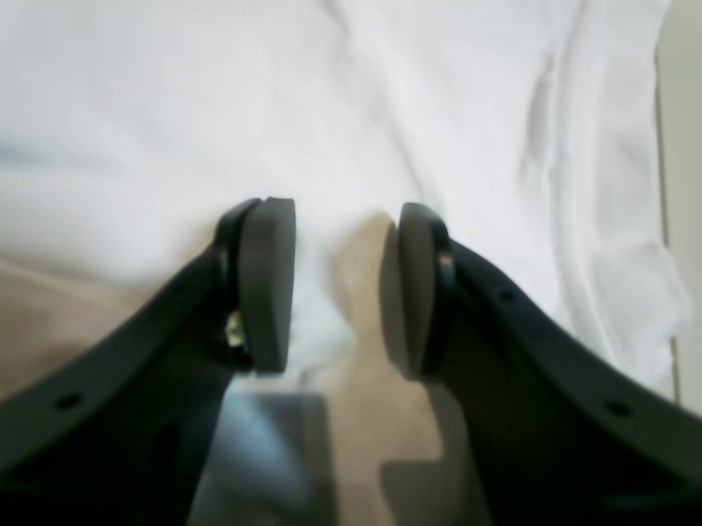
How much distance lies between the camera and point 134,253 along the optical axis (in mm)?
110

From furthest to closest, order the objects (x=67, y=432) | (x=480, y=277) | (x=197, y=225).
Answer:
(x=197, y=225) → (x=480, y=277) → (x=67, y=432)

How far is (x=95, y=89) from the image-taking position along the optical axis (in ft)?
0.38

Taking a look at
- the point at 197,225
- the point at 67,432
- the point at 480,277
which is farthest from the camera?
the point at 197,225

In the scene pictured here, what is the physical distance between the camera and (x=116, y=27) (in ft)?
0.40

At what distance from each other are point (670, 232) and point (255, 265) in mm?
136

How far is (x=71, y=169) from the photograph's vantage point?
112 mm

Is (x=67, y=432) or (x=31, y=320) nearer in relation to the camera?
(x=67, y=432)

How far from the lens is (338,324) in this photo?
11.4cm

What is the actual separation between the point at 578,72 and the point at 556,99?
0.047 ft

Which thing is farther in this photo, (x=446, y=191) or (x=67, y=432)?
(x=446, y=191)

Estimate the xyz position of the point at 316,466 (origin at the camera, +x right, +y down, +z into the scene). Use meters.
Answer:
(-0.009, 0.054, 0.107)

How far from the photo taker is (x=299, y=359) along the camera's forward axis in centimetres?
11.1

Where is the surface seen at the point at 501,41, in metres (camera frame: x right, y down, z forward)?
(0.052, -0.077, 0.140)

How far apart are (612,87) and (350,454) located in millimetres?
149

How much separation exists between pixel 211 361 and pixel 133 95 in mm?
87

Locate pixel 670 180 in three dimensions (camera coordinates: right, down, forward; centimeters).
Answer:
(10.9, -2.8, 13.8)

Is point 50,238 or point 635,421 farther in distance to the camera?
point 50,238

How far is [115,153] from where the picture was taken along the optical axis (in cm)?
11.5

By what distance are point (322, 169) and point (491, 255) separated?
0.191ft

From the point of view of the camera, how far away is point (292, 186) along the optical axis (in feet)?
0.40

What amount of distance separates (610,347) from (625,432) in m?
0.09

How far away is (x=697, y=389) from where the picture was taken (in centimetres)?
12.5
